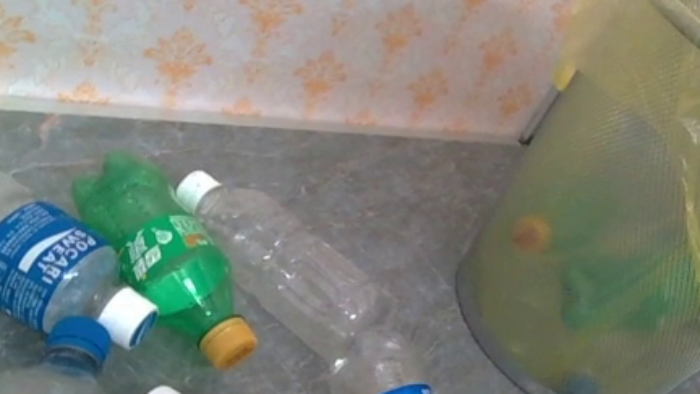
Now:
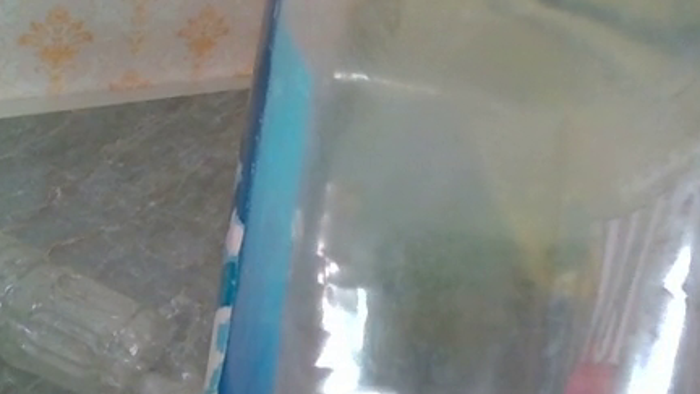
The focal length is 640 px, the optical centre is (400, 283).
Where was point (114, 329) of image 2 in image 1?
[349, 289]
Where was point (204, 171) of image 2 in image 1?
[413, 198]
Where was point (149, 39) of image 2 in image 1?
[386, 87]
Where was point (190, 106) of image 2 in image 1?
[407, 145]
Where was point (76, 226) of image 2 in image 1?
[313, 217]
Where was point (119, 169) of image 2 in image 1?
[348, 182]
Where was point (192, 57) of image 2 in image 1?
[413, 108]
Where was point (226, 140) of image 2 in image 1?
[432, 177]
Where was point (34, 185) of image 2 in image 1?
[286, 181]
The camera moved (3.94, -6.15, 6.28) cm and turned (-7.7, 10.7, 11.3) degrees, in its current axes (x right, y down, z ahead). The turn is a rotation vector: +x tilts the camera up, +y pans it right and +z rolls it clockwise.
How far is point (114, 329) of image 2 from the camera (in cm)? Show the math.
Same point in image 1: (349, 289)
Lens distortion: small
Without the rotation = (349, 289) rotated by (7.7, -10.7, -11.3) degrees = (219, 224)
Shift in x = 219 - 114 = 105 px
Pixels from centre = 219 - 400 = -181 px
Depth = (focal length · move right - pixels from centre · move ahead) / shift = (640 · 3.94 - (-181) · 6.28) / 105 = (2521.6 - (-1136.68)) / 105 = 3658.28 / 105 = 34.8 cm
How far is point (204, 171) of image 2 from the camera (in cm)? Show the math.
Same point in image 1: (413, 198)
Lens distortion: small
Without the rotation = (413, 198) rotated by (7.7, -10.7, -11.3) degrees = (265, 118)
Shift in x = 265 - 204 = 61 px
Pixels from centre = 265 - 400 = -135 px
Depth = (focal length · move right - pixels from centre · move ahead) / shift = (640 · 3.94 - (-135) · 6.28) / 61 = (2521.6 - (-847.8)) / 61 = 3369.4 / 61 = 55.2 cm
